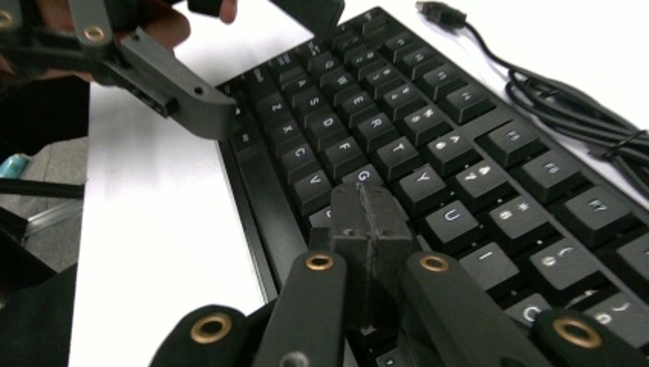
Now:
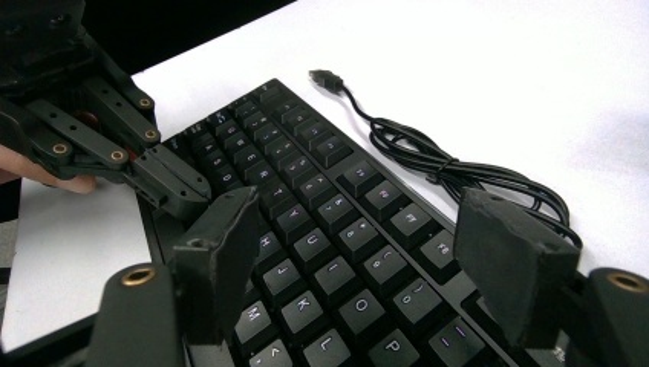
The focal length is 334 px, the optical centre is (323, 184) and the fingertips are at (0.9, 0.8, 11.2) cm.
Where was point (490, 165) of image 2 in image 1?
out of view
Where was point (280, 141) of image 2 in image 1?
[395, 84]
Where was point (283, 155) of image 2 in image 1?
[401, 102]
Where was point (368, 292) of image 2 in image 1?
[538, 296]
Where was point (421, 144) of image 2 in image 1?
[588, 106]
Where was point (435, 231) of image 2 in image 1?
[630, 230]
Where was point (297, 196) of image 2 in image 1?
[424, 156]
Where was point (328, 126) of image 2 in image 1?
[457, 70]
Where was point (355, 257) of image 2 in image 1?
[516, 246]
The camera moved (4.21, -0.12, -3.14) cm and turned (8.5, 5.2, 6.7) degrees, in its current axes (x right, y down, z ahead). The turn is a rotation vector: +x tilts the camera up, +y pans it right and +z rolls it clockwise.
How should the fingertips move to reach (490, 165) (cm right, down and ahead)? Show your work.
Match in image 1: out of view, so can't triangulate
Estimated depth ≈ 16.6 cm
Right of the camera = (x - centre x) * depth / focal length = (490 - 323) * 16.6 / 334 = 8.3 cm
Down from the camera = (y - centre y) * depth / focal length = (165 - 184) * 16.6 / 334 = -0.9 cm
Offset = (right, down, depth) - fingertips = (8.3, -0.9, 16.6) - (0.9, 0.8, 11.2) = (7.4, -1.7, 5.4) cm
Between the fingers? no
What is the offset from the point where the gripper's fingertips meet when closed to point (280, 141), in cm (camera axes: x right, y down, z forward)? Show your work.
Match in image 1: (395, 84)
Lens distortion: small
With the camera's turn undone = (395, 84) rotated by (-8.5, -5.2, -6.7) degrees = (353, 131)
Shift in x = 353 - 280 = 73 px
Pixels from centre = 353 - 323 = 30 px
Depth = (focal length * move right - pixels from centre * move ahead) / shift = (334 * 4.21 - 30 * (-3.14)) / 73 = (1406.14 - (-94.2)) / 73 = 1500.34 / 73 = 20.6 cm
Right of the camera = (x - centre x) * depth / focal length = (280 - 323) * 20.6 / 334 = -2.7 cm
Down from the camera = (y - centre y) * depth / focal length = (141 - 184) * 20.6 / 334 = -2.7 cm
Offset = (right, down, depth) - fingertips = (-2.7, -2.7, 20.6) - (0.9, 0.8, 11.2) = (-3.6, -3.5, 9.4) cm
Between the fingers? no
